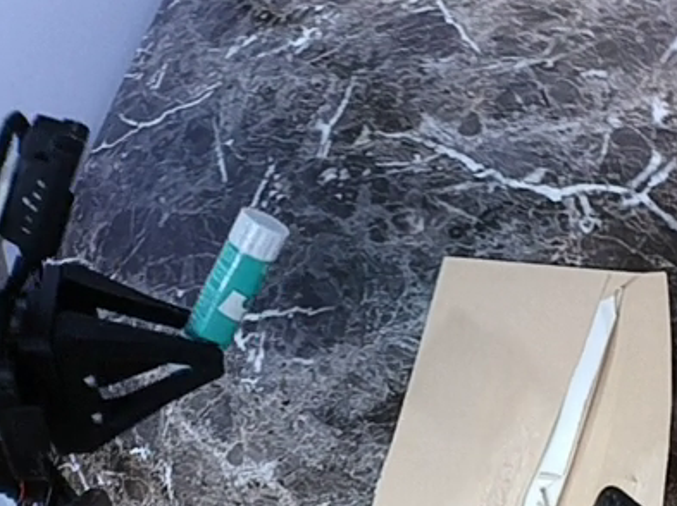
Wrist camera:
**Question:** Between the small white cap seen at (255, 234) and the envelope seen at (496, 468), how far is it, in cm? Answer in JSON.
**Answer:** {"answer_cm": 15.2}

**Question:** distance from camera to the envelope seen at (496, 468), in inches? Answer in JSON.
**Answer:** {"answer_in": 9.8}

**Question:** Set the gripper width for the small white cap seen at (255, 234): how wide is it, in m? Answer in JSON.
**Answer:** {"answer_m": 0.024}

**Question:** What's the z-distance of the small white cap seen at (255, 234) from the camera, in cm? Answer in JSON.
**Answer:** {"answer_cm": 25.4}

